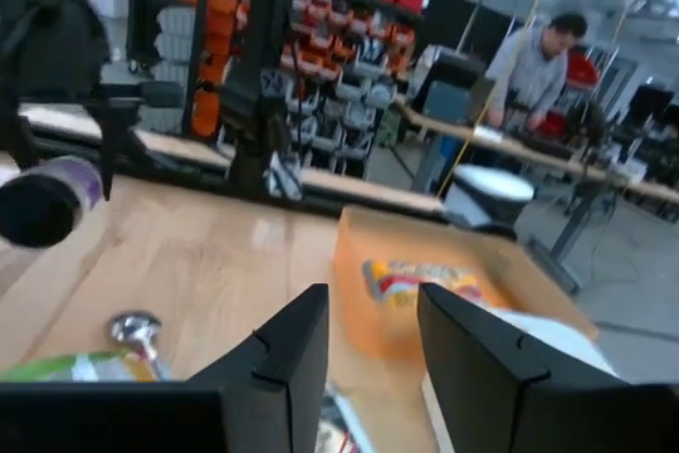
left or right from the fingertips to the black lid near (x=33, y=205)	left
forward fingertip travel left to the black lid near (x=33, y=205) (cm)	13.9
